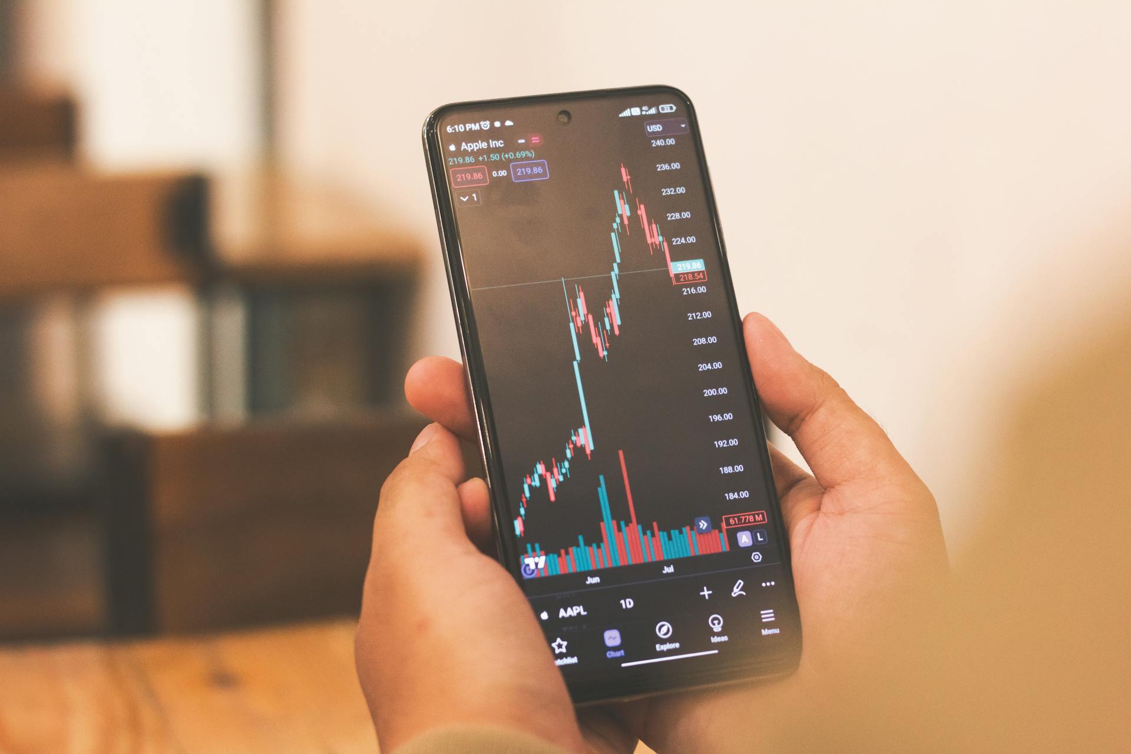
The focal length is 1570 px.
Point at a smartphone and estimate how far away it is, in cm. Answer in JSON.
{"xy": [614, 389], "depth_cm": 41.0}
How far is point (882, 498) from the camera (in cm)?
39.9
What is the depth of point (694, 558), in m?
0.405
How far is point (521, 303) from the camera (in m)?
0.415
